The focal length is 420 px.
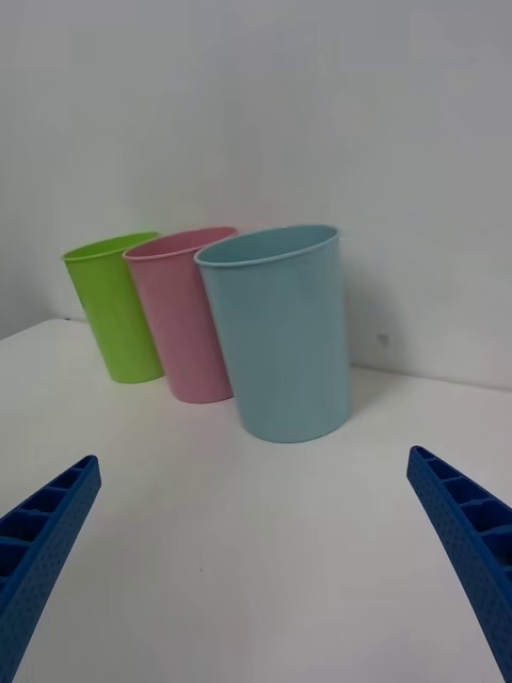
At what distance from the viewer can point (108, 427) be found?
1.985 ft

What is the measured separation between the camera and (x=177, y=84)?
0.59 meters

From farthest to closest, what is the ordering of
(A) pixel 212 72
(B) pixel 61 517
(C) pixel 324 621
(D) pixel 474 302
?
(A) pixel 212 72 → (D) pixel 474 302 → (C) pixel 324 621 → (B) pixel 61 517

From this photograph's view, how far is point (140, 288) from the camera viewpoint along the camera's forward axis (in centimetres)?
55.9

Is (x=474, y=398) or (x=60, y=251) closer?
(x=474, y=398)

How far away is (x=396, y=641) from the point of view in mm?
284

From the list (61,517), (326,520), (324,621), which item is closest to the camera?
(61,517)

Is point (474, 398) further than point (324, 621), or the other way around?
point (474, 398)

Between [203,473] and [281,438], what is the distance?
0.10m

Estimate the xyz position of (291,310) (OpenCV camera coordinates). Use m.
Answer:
(0.040, -0.035, 0.421)

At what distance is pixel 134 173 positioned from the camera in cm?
71.9

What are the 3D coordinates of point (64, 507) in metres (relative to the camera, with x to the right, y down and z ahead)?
(-0.056, 0.049, 0.124)

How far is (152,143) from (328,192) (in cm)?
31.8

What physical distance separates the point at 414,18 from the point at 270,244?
27.6cm

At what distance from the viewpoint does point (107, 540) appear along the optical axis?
0.42 m

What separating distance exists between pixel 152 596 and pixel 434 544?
0.24m

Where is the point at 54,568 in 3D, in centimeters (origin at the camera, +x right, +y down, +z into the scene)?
(-5.5, 6.2, 11.5)

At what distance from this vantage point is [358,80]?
459 mm

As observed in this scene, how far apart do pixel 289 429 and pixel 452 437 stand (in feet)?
0.58

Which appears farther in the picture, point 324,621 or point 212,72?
point 212,72

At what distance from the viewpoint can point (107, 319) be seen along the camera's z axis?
671 millimetres

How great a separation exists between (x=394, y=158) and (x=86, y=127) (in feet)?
1.84

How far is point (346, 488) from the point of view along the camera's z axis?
415 millimetres
